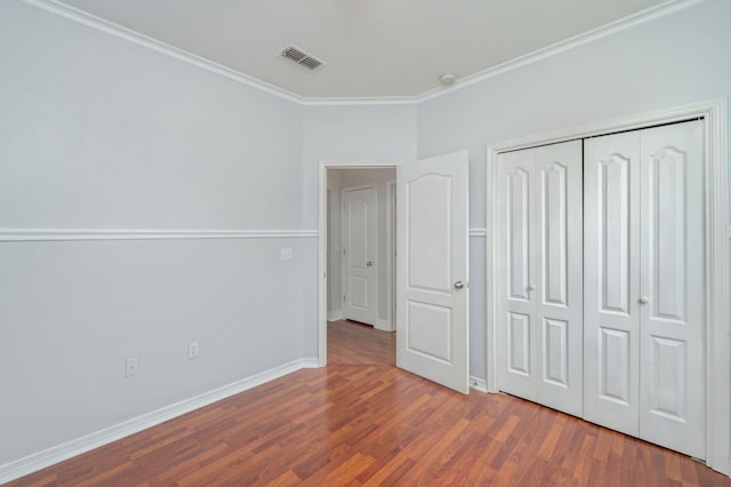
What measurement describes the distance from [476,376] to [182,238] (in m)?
2.67

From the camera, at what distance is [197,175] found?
2.48 m

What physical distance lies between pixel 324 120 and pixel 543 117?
6.39 ft

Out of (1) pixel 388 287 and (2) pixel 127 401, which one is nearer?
(2) pixel 127 401

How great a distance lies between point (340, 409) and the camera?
240cm

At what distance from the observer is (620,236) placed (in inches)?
82.7

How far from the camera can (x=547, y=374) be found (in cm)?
242

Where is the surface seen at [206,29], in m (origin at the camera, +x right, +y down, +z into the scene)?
(-1.07, -1.44, 2.14)

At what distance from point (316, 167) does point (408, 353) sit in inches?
81.0

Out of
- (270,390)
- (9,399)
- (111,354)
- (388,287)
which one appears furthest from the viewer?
(388,287)

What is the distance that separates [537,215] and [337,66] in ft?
6.52

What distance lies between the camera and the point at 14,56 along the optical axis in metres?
1.78

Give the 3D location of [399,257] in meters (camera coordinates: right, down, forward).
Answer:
(0.34, 0.14, 3.18)

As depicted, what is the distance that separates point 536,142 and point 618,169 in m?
0.56

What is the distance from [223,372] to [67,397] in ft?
3.14

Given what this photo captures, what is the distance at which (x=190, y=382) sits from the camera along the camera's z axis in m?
2.45

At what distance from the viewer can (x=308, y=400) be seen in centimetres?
255

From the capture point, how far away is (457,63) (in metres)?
2.55

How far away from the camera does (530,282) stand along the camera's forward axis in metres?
2.50

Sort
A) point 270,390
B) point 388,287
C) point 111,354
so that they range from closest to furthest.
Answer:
point 111,354
point 270,390
point 388,287

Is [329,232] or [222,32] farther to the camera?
[329,232]

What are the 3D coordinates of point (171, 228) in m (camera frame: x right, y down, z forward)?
(-1.44, -0.11, 2.36)

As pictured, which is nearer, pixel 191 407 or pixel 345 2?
pixel 345 2
